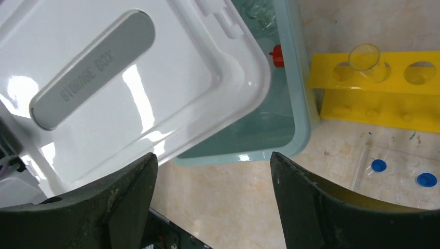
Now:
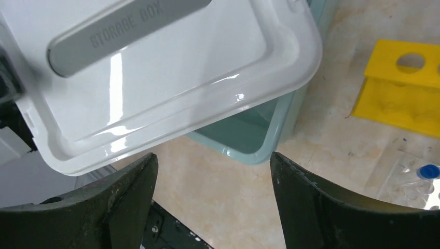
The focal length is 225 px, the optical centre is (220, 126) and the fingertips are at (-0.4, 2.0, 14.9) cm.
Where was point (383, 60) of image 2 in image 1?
[322, 72]
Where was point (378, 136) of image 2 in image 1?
[347, 134]
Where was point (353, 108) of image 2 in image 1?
[319, 113]
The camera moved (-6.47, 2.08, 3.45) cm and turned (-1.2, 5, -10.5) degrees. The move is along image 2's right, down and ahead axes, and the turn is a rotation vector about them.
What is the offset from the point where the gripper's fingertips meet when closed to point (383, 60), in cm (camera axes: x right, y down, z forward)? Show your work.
Match in image 1: (322, 72)
Lens distortion: small
Without the rotation = (322, 72) rotated by (1.2, -5, 10.5) degrees = (308, 86)
Shift in x = 308 - 383 = -75 px
Pixels from centre = 308 - 220 = 88 px
Depth = (focal length * move right - pixels from centre * move ahead) / shift = (225 * (-6.47) - 88 * 3.45) / (-75) = (-1455.75 - 303.6) / (-75) = -1759.35 / (-75) = 23.5 cm
Right of the camera ≈ 17.3 cm
Down from the camera ≈ -6.9 cm
From the fingertips = (right, down, depth) - fingertips = (17.3, -6.9, 23.5) - (-0.4, 2.0, 14.9) = (17.7, -8.9, 8.6) cm
Between the fingers? no
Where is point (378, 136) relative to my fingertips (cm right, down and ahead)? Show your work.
Match in image 1: (347, 134)
Lens distortion: small
Without the rotation = (347, 134) rotated by (1.2, -5, 10.5) degrees = (319, 149)
Shift in x = 319 - 378 = -59 px
Pixels from centre = 319 - 220 = 99 px
Depth = (focal length * move right - pixels from centre * move ahead) / shift = (225 * (-6.47) - 99 * 3.45) / (-59) = (-1455.75 - 341.55) / (-59) = -1797.3 / (-59) = 30.5 cm
Right of the camera ≈ 21.8 cm
Down from the camera ≈ 1.5 cm
From the fingertips = (right, down, depth) - fingertips = (21.8, 1.5, 30.5) - (-0.4, 2.0, 14.9) = (22.2, -0.5, 15.6) cm
Between the fingers? no
